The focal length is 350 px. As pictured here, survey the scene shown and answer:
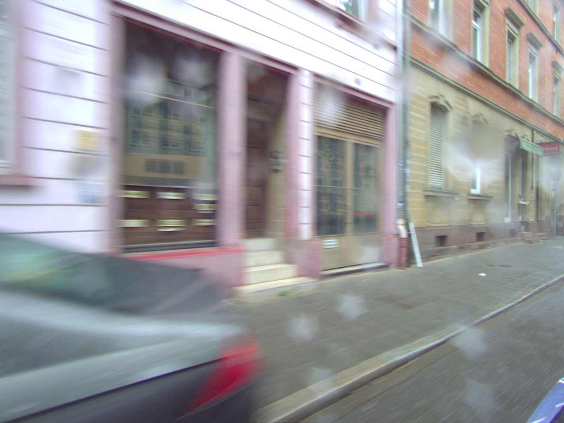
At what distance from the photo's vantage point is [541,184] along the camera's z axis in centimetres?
1517

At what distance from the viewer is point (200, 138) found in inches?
188

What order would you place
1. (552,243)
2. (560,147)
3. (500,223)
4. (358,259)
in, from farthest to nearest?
(560,147) > (552,243) > (500,223) > (358,259)

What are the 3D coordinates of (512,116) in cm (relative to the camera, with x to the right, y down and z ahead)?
(829, -327, 1237)

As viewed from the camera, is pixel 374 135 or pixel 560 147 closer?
pixel 374 135

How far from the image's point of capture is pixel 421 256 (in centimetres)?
816

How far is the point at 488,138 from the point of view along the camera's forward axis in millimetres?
10935

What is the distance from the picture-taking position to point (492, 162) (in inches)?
440

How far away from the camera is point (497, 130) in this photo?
11.4 m

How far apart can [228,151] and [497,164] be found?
33.4 ft

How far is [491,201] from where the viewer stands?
10997mm

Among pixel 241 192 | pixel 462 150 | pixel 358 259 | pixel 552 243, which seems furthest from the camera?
pixel 552 243

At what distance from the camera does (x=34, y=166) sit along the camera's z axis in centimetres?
357

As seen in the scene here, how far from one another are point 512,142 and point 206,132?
1231 cm

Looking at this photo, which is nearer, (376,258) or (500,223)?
(376,258)

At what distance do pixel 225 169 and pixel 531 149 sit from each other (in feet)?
45.9

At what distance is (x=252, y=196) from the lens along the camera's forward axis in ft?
20.1

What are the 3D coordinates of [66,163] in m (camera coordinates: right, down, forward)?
(-2.28, -0.49, 3.74)

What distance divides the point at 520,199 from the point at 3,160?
15.0 m

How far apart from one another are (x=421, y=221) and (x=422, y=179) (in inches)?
37.8

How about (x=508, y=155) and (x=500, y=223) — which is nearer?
(x=500, y=223)

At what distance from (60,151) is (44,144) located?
0.49 feet

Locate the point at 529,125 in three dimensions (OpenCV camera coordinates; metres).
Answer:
(9.72, -3.24, 13.51)
